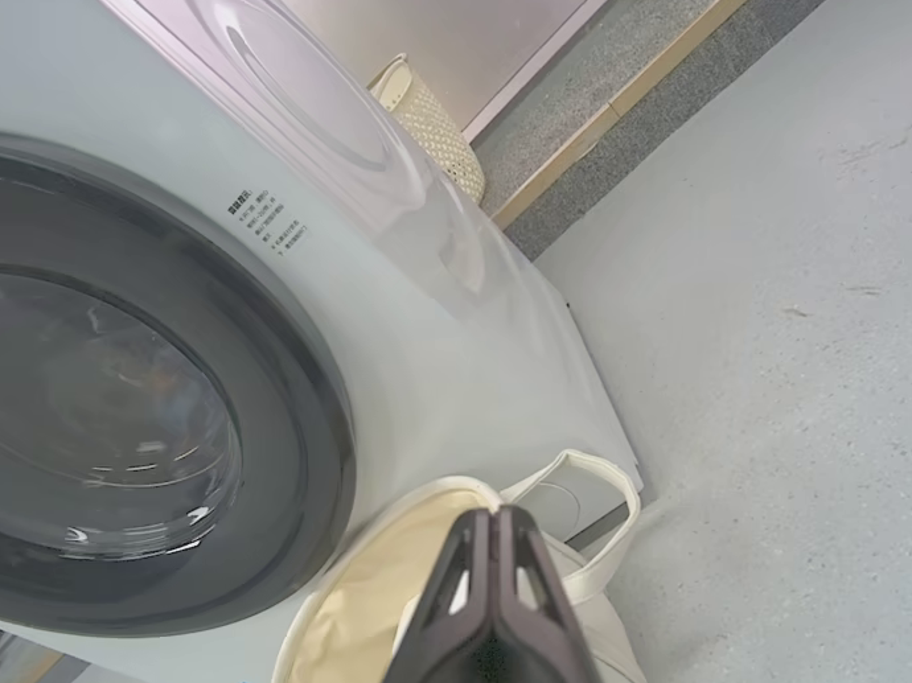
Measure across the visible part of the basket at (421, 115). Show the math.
True size ≈ 24.5 cm
Edge pixels: (383, 69), (484, 190)
Size in the image = √((484 - 383)² + (190 - 69)²) = 158 px
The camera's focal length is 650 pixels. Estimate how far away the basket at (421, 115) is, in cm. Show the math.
Distance = focal length · true size / size in the image = 650 · 24.5 / 158 = 100.8 cm
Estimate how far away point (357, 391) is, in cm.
54.3
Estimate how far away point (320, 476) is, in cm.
54.2
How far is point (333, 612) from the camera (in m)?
0.649
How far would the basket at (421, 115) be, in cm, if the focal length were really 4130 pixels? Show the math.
Distance = focal length · true size / size in the image = 4130 · 24.5 / 158 = 640.4 cm
